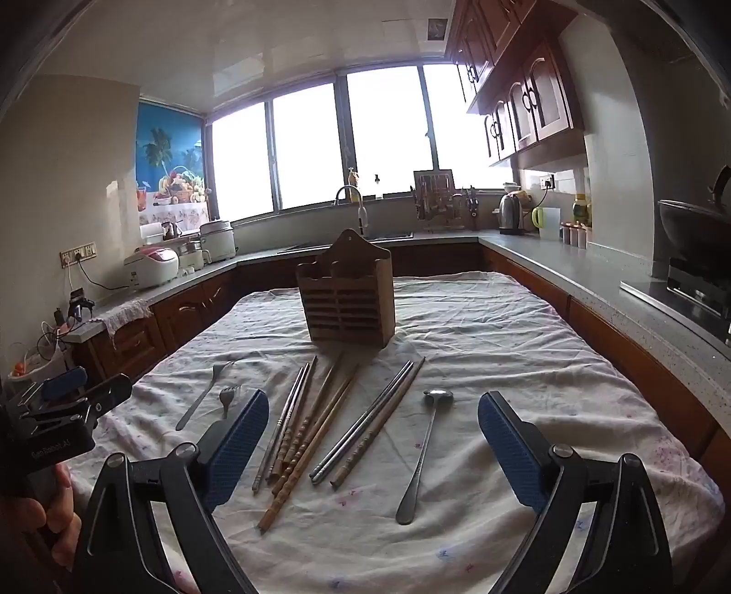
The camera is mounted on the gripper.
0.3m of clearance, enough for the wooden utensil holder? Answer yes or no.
yes
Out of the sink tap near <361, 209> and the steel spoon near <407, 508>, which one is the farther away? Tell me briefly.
Farther: the sink tap
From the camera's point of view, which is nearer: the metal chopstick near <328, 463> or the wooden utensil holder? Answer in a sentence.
The metal chopstick sits closer.
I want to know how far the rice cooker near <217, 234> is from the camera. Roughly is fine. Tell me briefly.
1.77m, roughly.
